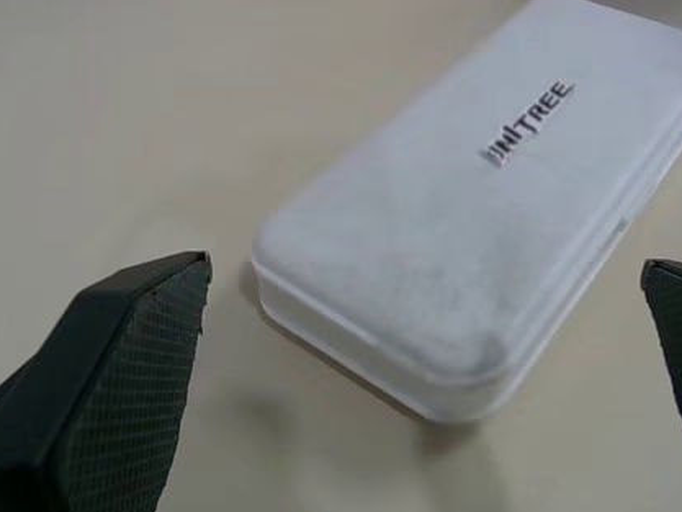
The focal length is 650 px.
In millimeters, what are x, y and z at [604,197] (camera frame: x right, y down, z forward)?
(72, -16, 173)

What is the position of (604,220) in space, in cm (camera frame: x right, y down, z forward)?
(7.0, -1.0, 16.8)

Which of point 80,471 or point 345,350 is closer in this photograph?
point 80,471

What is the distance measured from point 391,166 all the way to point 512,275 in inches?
1.97

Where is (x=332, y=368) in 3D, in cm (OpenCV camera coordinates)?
(-0.2, 2.9, 17.1)

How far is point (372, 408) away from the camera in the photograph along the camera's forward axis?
6.41 inches

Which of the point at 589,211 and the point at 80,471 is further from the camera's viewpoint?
the point at 589,211

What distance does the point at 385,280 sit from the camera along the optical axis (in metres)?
0.155

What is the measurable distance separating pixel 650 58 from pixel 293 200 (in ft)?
0.444

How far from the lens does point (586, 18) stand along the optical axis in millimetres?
231

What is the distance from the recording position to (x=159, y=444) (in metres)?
0.083

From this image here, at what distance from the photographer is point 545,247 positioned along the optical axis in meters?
0.158

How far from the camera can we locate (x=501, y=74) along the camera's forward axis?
21.2 cm

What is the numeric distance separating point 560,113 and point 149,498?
16.5 centimetres

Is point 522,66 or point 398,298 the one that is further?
point 522,66

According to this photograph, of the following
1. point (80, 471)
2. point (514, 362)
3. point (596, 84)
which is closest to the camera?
point (80, 471)

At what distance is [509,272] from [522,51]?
104mm

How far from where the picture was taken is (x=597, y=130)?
191mm

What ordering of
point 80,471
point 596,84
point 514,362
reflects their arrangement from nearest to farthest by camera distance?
point 80,471
point 514,362
point 596,84

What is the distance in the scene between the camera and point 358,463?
15.4 cm

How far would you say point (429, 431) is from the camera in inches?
6.20

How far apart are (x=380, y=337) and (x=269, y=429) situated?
0.038m

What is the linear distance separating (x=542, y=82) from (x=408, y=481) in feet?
0.436
